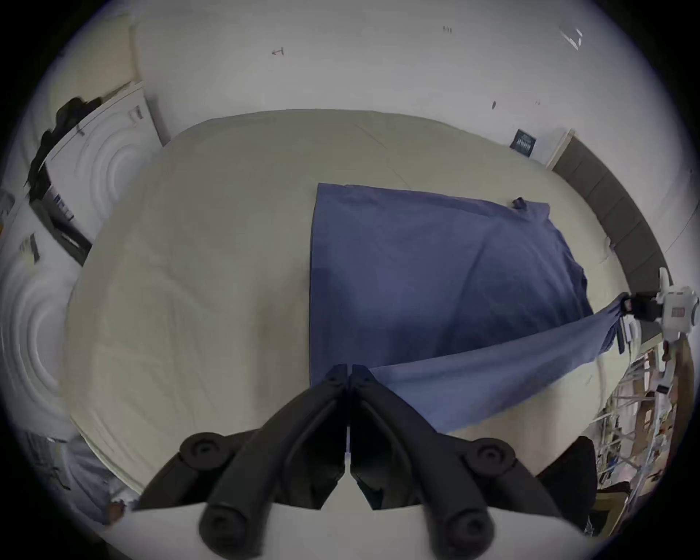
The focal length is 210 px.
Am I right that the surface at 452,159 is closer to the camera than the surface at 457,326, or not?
no
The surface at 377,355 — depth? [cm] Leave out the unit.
21.9
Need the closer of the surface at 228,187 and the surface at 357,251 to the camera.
surface at 357,251
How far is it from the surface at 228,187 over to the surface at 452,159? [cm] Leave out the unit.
56.6
